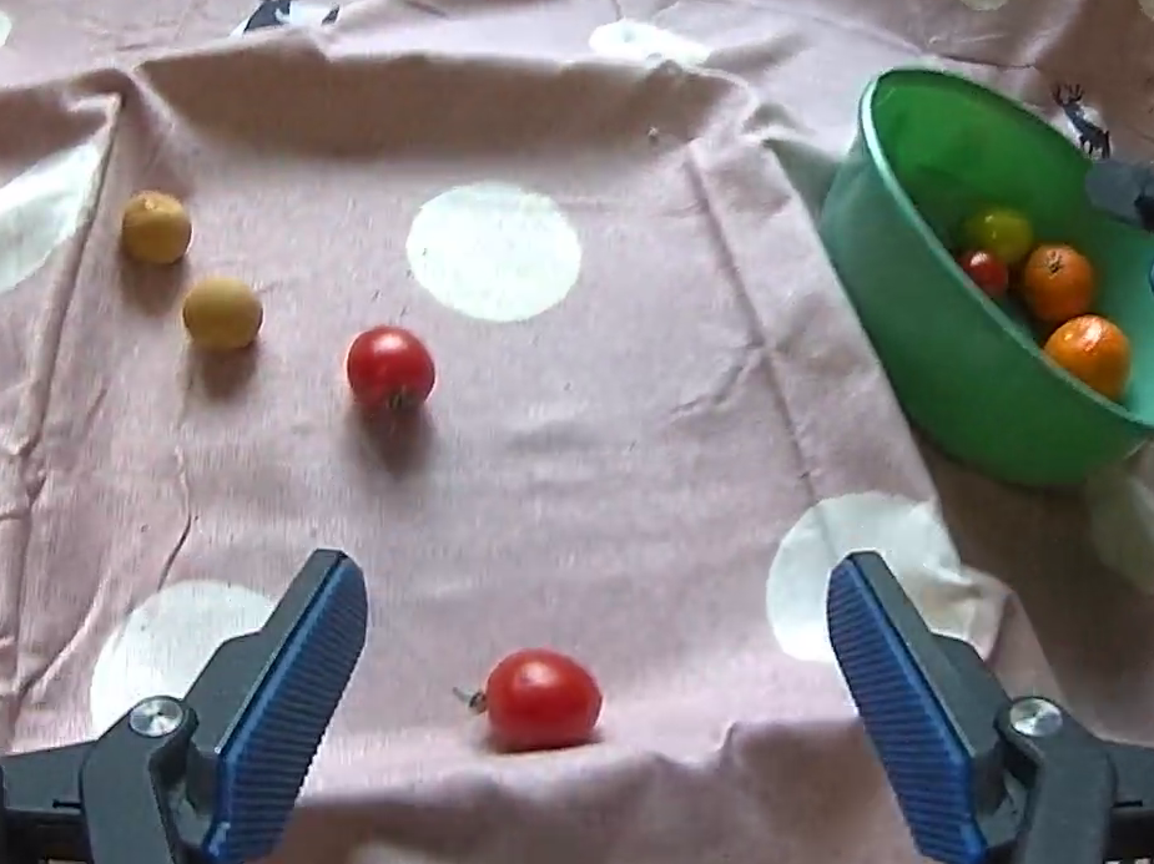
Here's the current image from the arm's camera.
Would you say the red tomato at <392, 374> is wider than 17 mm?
Yes.
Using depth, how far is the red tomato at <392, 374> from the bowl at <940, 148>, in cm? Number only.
29.5
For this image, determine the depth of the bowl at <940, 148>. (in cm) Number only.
35.7
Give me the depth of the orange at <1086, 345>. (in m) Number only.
0.302
